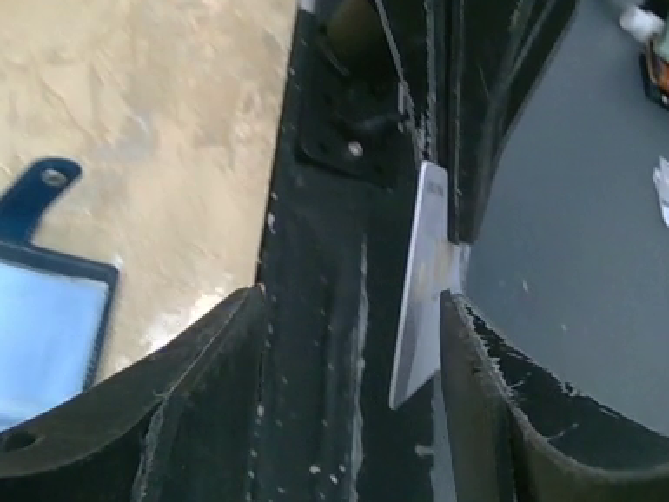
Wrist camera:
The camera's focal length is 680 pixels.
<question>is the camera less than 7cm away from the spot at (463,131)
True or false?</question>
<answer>false</answer>
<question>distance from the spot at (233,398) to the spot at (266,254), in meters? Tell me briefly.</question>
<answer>The real-world distance between the spot at (233,398) and the spot at (266,254) is approximately 0.266m.</answer>
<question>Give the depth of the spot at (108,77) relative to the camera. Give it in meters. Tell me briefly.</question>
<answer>The spot at (108,77) sits 0.379m from the camera.</answer>
